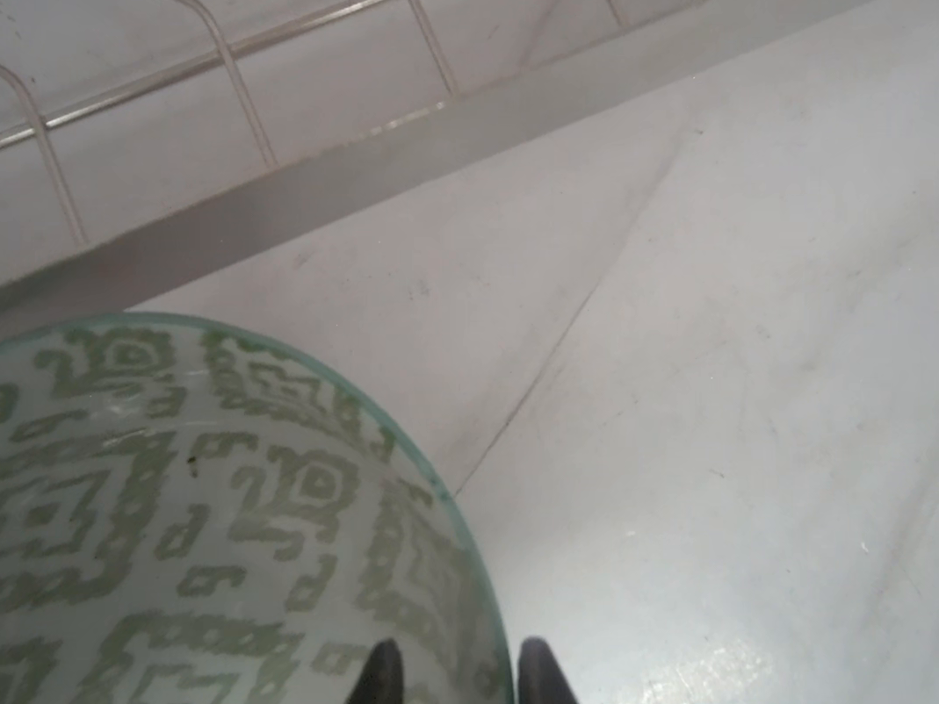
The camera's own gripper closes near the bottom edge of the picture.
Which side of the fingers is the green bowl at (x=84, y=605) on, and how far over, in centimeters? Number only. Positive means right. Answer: -7.8
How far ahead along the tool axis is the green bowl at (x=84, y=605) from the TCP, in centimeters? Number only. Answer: 2.7
